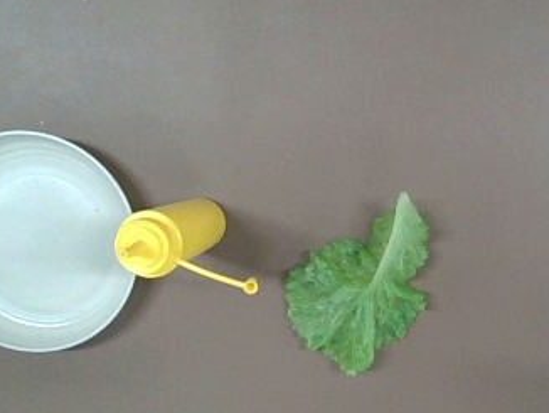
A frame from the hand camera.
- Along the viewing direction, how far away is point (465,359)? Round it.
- 58 cm.
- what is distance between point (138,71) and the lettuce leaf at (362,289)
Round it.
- 28 cm.
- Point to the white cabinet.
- No white cabinet in view, so I can't say.
